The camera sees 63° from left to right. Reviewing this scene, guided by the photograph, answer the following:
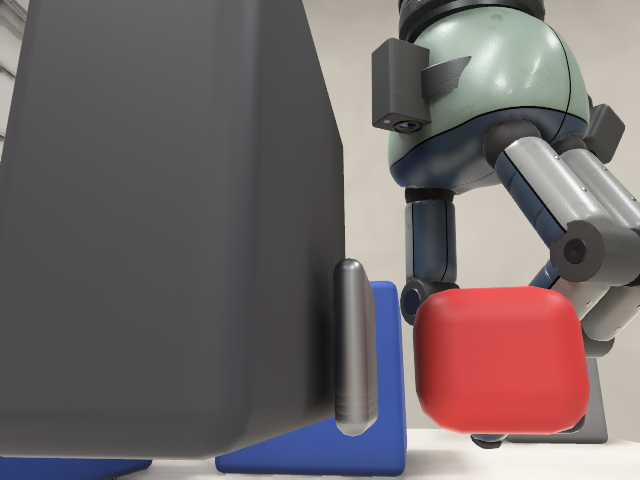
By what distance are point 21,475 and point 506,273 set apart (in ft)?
6.585

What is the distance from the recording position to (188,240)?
0.081 m

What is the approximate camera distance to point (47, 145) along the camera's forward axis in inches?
3.56

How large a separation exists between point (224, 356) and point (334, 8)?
2.791 m

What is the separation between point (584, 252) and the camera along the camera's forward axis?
0.141m

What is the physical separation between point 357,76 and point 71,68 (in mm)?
2507

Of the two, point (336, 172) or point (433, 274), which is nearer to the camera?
point (336, 172)

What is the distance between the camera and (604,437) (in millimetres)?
730

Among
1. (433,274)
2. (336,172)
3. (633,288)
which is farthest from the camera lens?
(433,274)

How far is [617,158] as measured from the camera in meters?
2.163

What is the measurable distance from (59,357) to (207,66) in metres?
0.053

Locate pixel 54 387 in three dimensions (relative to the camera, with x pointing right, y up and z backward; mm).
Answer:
(-40, -22, -78)

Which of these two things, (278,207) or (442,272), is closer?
(278,207)

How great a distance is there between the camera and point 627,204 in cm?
16.1

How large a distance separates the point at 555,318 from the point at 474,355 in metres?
0.020

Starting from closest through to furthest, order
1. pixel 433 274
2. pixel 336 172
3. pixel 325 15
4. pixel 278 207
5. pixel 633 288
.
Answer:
pixel 278 207, pixel 633 288, pixel 336 172, pixel 433 274, pixel 325 15

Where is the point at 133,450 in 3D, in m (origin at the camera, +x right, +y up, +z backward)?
(-0.028, -0.031, -0.077)

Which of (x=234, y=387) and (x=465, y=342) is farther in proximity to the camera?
(x=465, y=342)

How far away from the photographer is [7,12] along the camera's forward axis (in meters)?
1.241

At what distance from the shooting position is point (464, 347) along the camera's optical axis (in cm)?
12.0

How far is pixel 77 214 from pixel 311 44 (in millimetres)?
94

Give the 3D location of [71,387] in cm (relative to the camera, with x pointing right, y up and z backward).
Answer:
(-3.7, -2.2, -7.8)

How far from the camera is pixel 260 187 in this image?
90mm
